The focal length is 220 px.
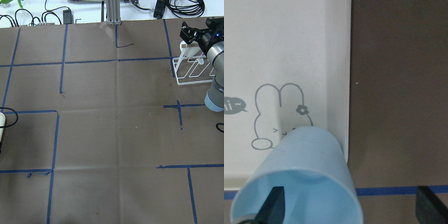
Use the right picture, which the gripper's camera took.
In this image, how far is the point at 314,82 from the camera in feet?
0.600

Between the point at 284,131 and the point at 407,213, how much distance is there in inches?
6.27

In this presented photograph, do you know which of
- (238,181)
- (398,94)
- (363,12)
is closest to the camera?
(363,12)

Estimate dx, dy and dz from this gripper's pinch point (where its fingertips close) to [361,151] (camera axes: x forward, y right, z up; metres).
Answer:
(0.048, 0.012, 0.020)

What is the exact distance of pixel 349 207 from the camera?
0.149 meters

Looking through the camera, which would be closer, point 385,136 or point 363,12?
point 363,12

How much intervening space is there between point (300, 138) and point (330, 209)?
0.062 meters

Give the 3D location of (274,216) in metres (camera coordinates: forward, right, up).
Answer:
(0.121, -0.034, -0.059)

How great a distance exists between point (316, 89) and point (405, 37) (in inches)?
3.28

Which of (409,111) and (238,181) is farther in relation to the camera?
(238,181)

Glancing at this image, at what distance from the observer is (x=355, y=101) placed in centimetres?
19.1

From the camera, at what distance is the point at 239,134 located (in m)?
0.198

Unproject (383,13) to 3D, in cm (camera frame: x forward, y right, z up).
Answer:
(16.7, 3.7, 7.6)

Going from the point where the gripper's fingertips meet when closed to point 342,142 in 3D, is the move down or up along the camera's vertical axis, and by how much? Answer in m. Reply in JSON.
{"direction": "up", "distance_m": 0.030}

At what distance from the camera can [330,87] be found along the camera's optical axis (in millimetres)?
184

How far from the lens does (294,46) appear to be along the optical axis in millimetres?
173

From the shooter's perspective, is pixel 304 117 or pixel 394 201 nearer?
pixel 304 117

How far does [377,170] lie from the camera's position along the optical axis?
8.46 inches

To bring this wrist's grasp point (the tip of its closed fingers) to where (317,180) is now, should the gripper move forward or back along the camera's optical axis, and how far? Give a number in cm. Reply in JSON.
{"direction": "forward", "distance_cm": 4.6}

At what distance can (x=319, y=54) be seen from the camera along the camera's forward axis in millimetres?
175

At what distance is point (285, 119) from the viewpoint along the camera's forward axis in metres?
0.194

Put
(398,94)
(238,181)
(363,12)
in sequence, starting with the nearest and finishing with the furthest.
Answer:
(363,12) < (398,94) < (238,181)

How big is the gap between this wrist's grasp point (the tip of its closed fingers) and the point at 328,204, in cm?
3.0

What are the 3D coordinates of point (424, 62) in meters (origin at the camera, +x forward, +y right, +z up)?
(0.180, 0.073, 0.041)

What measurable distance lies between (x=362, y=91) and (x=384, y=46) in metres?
0.041

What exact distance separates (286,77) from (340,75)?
4.4 cm

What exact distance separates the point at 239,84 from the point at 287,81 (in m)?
0.041
